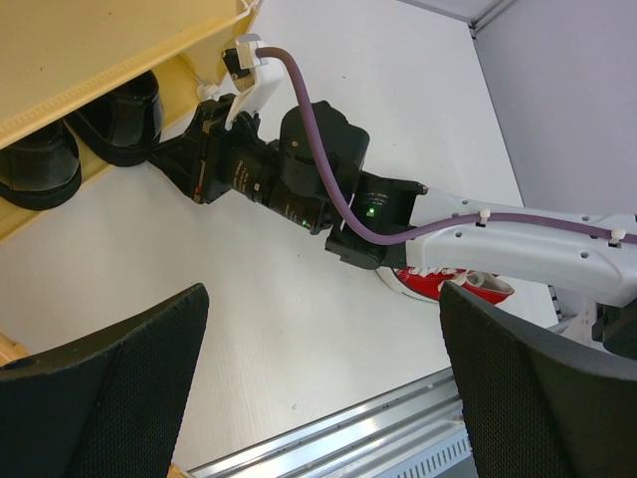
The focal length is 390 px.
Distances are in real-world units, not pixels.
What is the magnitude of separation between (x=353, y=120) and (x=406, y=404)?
1.462 ft

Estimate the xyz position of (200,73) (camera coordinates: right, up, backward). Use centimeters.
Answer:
(-16.0, 21.8, -50.0)

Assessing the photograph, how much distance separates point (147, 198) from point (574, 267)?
42.8 centimetres

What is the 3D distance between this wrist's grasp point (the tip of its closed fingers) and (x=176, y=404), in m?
0.062

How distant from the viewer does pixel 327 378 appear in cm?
50.4

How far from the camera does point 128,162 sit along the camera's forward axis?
431 mm

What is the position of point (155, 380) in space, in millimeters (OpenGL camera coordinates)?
(-48, -40, -109)

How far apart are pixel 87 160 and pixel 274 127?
243 millimetres

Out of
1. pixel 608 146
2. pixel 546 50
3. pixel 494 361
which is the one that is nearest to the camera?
pixel 494 361

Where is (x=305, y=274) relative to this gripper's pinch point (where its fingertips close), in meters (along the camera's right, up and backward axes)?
(-0.024, -0.026, -0.375)

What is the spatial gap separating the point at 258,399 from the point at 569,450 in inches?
17.11

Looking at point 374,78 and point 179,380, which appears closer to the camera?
point 179,380

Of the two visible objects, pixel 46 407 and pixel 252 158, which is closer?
pixel 46 407

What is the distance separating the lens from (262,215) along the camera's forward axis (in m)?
0.513

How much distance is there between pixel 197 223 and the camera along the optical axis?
0.467 m

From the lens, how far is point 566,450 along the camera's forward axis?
64mm

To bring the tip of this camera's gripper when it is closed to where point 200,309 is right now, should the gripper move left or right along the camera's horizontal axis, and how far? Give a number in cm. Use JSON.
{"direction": "left", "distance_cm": 4.4}

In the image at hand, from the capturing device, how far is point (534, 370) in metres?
0.073

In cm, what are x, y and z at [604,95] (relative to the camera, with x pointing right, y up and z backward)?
(54.6, 28.5, -74.8)

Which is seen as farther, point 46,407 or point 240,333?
point 240,333

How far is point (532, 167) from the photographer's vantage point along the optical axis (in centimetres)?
87.8

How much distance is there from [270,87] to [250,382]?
1.063 feet

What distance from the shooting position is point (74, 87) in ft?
0.925

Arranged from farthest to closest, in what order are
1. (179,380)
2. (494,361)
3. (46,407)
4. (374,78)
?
(374,78)
(179,380)
(494,361)
(46,407)

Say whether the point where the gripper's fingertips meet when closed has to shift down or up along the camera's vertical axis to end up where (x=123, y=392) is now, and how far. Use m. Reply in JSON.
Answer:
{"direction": "down", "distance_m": 0.018}

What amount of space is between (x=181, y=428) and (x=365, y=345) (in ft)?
0.839

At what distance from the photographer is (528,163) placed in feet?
2.904
